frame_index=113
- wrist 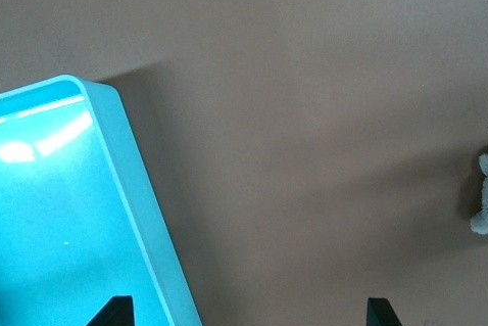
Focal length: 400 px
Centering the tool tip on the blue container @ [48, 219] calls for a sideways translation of 23.5 cm to the left.
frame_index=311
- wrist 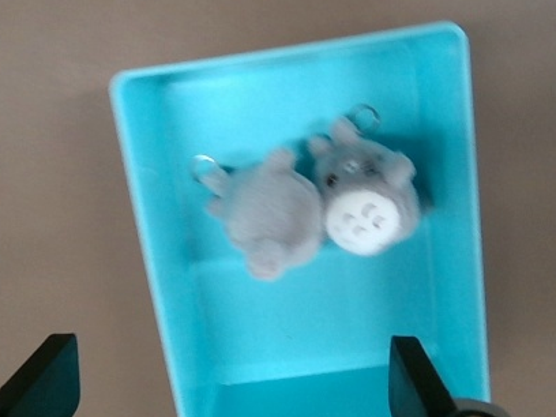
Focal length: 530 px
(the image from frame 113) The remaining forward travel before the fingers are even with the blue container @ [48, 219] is 26.0 cm.
